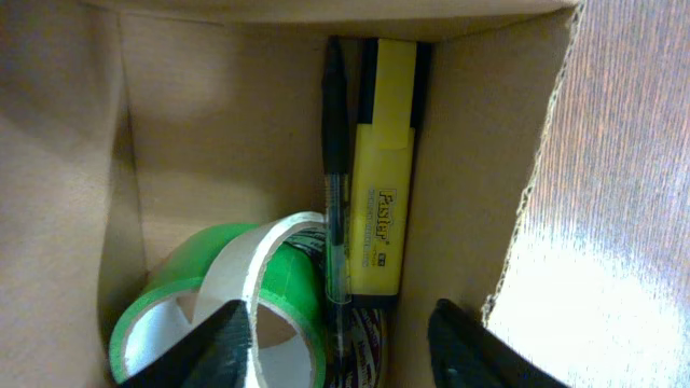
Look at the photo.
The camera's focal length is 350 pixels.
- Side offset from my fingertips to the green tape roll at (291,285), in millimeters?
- Left by 21 millimeters
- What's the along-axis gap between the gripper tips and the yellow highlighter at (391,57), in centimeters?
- 7.2 centimeters
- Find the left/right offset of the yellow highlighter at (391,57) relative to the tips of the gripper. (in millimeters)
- Right by 18 millimeters
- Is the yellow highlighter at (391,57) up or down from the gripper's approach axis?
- Up
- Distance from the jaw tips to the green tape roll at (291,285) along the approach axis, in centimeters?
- 3.8 centimeters
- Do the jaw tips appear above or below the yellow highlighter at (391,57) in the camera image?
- Below
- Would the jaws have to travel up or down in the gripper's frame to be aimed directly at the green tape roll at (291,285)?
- Down
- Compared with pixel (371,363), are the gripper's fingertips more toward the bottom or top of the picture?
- Top
